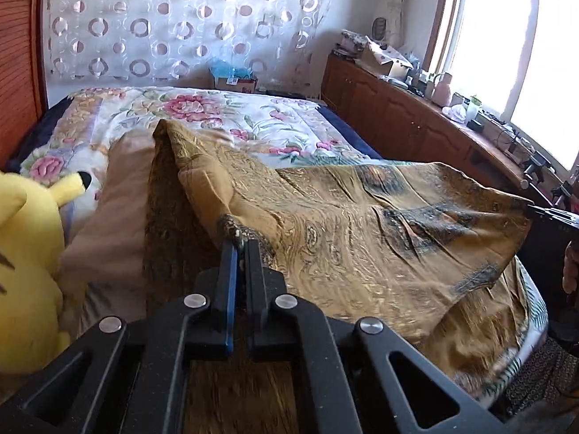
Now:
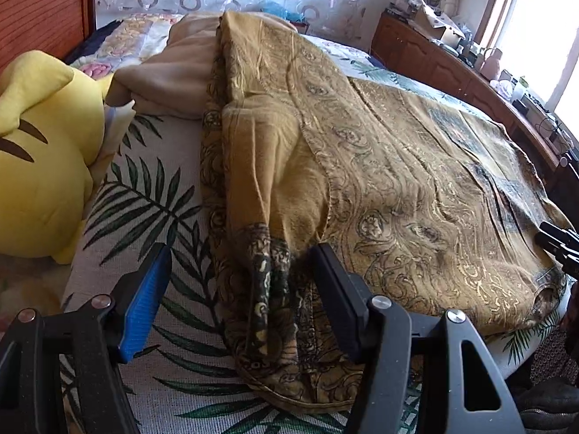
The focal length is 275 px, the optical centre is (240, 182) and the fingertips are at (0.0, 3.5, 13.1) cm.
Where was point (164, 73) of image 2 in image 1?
[102, 254]
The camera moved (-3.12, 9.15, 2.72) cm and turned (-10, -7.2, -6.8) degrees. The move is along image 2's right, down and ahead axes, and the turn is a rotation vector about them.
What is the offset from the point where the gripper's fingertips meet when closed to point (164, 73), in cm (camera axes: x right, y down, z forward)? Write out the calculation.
Match in image 1: (102, 254)
Lens distortion: too large to triangulate
Depth ≈ 18.7 cm
Right of the camera ≈ -5.7 cm
Down from the camera ≈ -8.1 cm
Offset = (right, down, depth) - fingertips = (-5.7, -8.1, 18.7) - (0.0, 3.5, 13.1) = (-5.7, -11.6, 5.6) cm
Would the fingertips close on that exact spot? no
